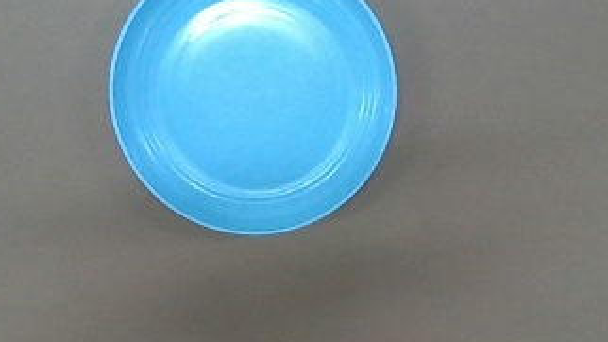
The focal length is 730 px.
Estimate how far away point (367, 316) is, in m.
0.569
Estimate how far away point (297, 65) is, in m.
0.515
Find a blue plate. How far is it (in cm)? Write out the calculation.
Location: (252, 85)
Opposite edges: (110, 90), (395, 90)
Size in the image = 395 − 110 = 285 px
Real size ≈ 19.6 cm
Distance from the camera = focal length × real size / size in the image = 730 × 19.6 / 285 = 50.2 cm
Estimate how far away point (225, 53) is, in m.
0.512
